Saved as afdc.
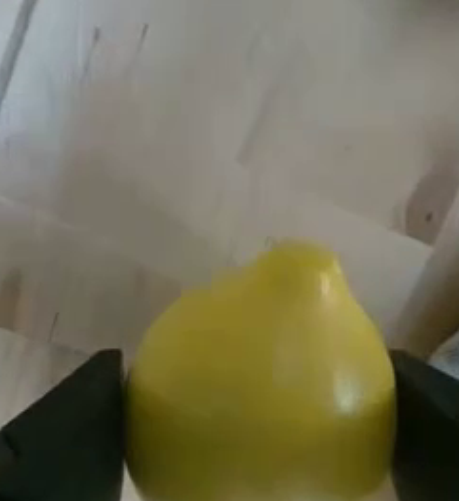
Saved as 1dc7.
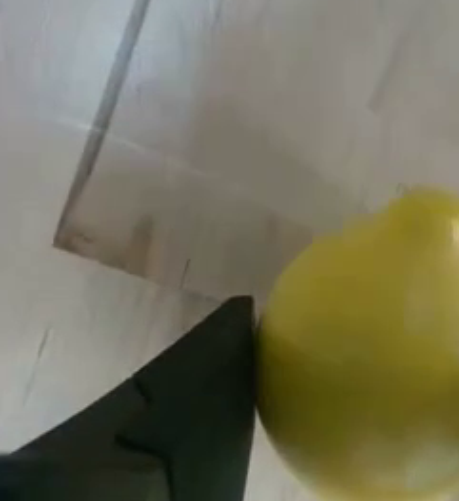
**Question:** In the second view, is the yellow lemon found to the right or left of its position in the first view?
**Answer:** Right.

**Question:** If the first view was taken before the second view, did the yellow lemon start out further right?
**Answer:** No.

